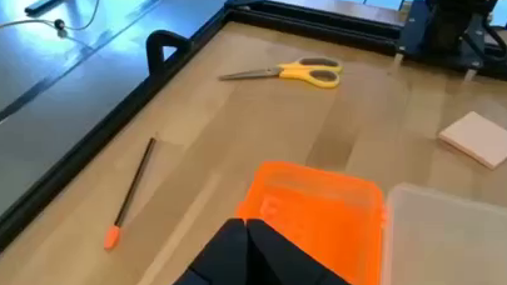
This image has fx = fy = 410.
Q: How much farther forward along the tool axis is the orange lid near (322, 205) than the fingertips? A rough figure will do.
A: approx. 0.30 m
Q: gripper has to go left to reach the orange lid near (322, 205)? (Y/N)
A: N
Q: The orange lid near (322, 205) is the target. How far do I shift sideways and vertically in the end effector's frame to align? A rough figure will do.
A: right 0.11 m / down 0.13 m
